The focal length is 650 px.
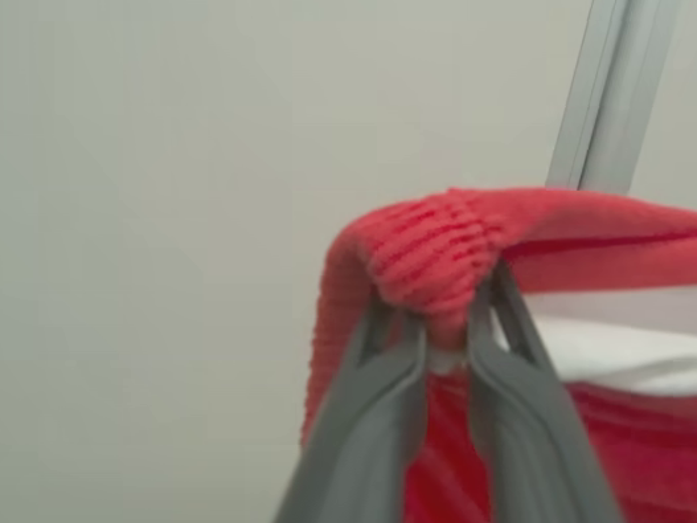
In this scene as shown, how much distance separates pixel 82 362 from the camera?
441 mm

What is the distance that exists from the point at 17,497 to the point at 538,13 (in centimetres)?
46.0

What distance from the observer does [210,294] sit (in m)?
0.442

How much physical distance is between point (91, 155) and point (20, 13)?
0.086 meters

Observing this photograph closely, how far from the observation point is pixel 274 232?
1.437 feet

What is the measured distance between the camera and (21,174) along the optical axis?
0.414 m

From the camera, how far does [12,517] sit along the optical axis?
1.492ft

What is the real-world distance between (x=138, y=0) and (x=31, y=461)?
0.292 meters

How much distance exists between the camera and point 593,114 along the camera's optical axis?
44.2cm

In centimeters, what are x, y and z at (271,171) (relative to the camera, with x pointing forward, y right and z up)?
(42.9, -4.7, 5.8)

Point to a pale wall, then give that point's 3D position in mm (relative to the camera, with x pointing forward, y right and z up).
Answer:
[11, 99], at (403, -191, 94)

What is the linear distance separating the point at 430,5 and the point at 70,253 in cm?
27.1

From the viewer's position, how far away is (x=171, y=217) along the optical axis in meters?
0.429

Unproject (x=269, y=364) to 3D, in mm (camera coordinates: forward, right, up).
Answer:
(456, -51, -68)

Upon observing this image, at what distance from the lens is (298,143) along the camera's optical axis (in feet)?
1.397
